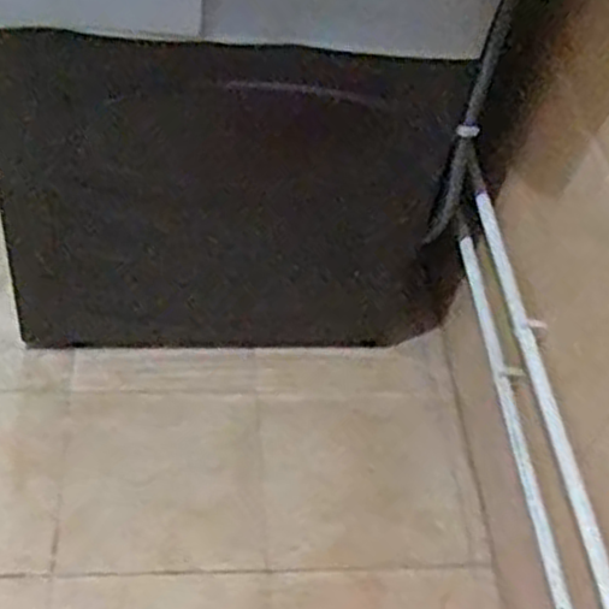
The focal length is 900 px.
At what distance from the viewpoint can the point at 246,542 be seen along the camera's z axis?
1266 mm

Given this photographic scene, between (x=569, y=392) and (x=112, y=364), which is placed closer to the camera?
(x=569, y=392)

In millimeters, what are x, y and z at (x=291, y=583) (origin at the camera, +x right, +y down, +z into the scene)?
(-18, 371, 1226)

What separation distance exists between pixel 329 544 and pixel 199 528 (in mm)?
184

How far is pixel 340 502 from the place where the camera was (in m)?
1.321

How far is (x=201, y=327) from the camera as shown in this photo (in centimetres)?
141.8

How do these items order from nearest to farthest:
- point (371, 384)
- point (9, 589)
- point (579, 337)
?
point (579, 337)
point (9, 589)
point (371, 384)

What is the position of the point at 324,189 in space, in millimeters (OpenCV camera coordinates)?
(28, -163, 1263)

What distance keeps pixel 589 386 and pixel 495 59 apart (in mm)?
402

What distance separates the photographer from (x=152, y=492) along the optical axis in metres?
1.313

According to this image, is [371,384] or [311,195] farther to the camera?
[371,384]

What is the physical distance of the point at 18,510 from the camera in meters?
1.262

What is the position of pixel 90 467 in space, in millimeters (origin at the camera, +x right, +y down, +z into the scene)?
(-316, 239, 1328)

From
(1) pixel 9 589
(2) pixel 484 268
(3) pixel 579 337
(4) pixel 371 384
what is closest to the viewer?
(3) pixel 579 337

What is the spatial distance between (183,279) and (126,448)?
0.267 m

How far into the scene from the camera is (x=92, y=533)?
1264 mm

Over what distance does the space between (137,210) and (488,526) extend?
686 millimetres

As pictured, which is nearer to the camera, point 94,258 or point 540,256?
point 540,256

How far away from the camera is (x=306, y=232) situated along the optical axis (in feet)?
4.327

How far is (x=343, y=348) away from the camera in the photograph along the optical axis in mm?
1523

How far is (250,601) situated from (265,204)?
1.771 feet

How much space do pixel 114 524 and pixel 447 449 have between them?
1.654 ft

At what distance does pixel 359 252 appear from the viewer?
52.76 inches
